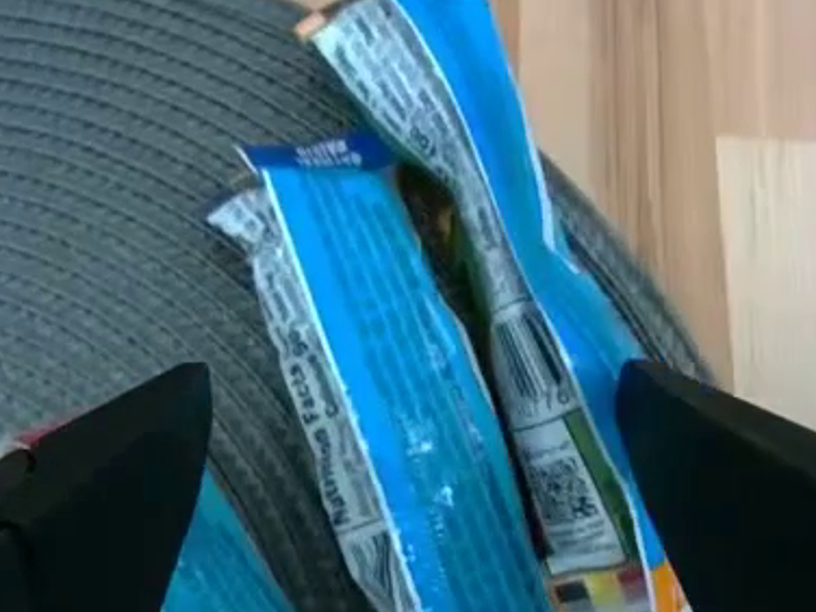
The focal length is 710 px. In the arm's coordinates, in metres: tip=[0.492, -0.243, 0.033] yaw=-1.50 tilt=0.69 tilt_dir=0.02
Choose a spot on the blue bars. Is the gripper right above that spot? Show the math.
Blue bars: pixel (393, 398)
Spot straight below the gripper: (420, 399)
Gap right in the image ≈ -0.004 m
Gap up in the image ≈ 0.000 m
Image right, in the arm's axes = (cos(yaw), sin(yaw)) = (cos(-1.50), sin(-1.50)) = (0.071, -0.997)
Image up, in the arm's axes = (-sin(yaw), cos(yaw)) = (0.997, 0.071)
Move = gap right × image right + gap up × image up = -0.004 × (0.071, -0.997) + 0.000 × (0.997, 0.071) = (0.000, 0.004) m
Goal = tip + move = (0.492, -0.243) + (0.000, 0.004) = (0.492, -0.239) m
Distance to move = √(0.000² + 0.004²) = 0.004 m
Lined up (within 0.02 m)? 0.004 < 0.02, so yes
